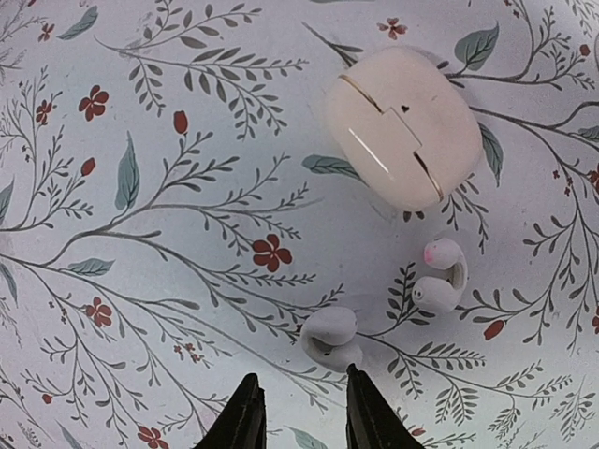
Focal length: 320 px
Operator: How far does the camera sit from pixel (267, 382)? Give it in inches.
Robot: 4.8 in.
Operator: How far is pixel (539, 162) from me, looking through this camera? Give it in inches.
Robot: 4.3 in.
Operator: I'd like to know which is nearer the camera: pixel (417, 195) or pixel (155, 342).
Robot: Pixel (417, 195).
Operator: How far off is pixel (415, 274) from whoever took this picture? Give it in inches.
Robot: 4.6 in.
